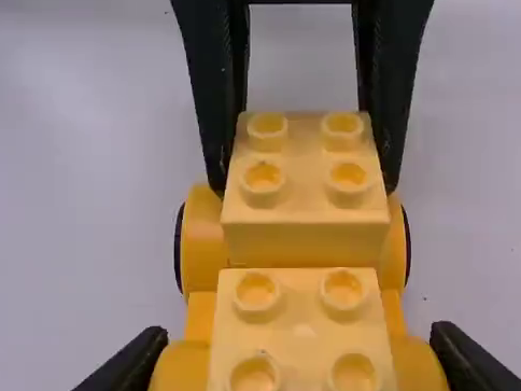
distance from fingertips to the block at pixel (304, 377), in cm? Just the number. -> 2.5
